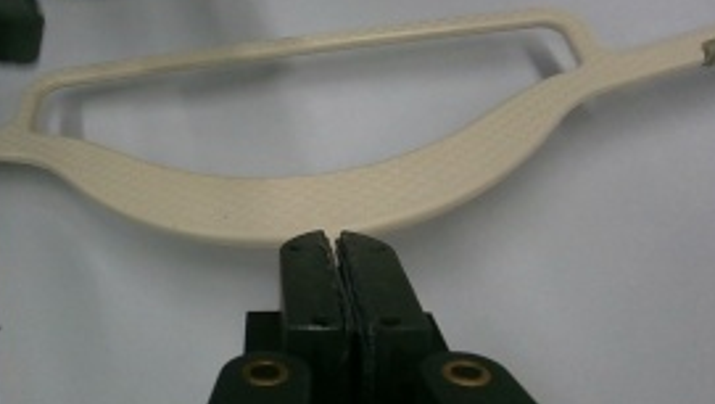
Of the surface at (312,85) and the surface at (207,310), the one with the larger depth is the surface at (312,85).
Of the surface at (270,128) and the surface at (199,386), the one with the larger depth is the surface at (270,128).
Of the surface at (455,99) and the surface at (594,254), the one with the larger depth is the surface at (455,99).
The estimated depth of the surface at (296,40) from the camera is 6.7 in.
